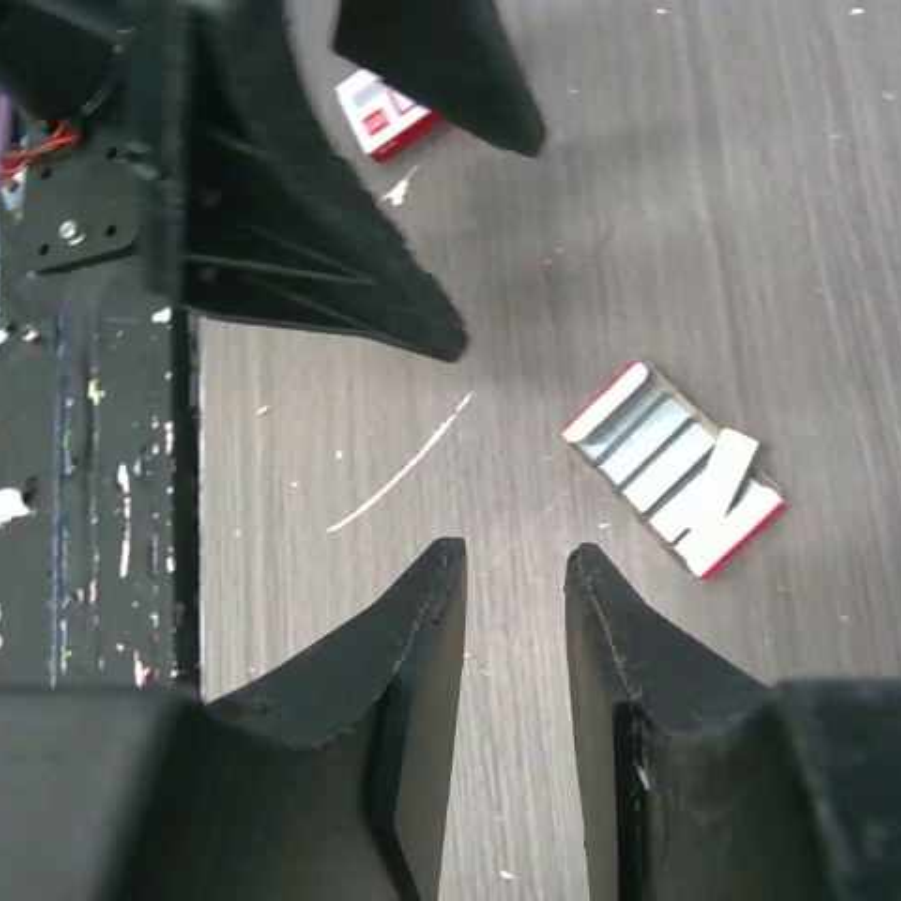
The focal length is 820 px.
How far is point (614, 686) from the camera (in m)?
0.082
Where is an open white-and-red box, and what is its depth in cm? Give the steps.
Location: (672, 472)
Endpoints: (606, 389), (753, 536)
Size in the image = sqrt((753 - 606)^2 + (536 - 389)^2) = 208 px
Actual size ≈ 7.2 cm
Distance from the camera = focal length * actual size / size in the image = 820 * 7.2 / 208 = 28.4 cm
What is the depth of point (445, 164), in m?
0.337
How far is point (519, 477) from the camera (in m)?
0.305
